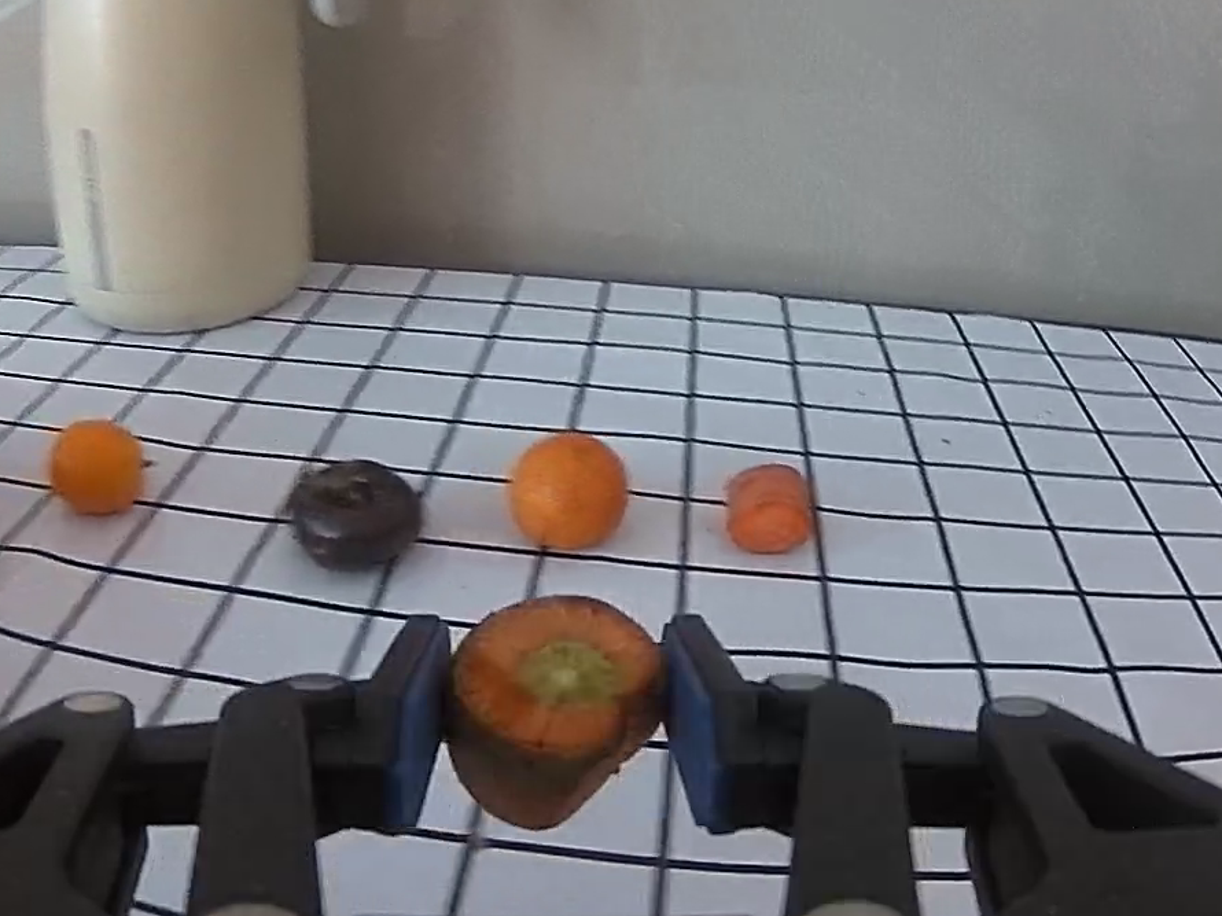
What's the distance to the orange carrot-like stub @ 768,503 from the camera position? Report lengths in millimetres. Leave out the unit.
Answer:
333
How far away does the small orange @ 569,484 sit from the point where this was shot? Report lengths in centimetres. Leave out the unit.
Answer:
33.1
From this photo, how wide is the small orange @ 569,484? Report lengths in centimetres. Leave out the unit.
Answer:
3.9
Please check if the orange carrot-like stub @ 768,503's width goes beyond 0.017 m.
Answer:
yes
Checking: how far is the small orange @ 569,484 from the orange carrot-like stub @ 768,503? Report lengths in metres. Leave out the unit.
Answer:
0.066
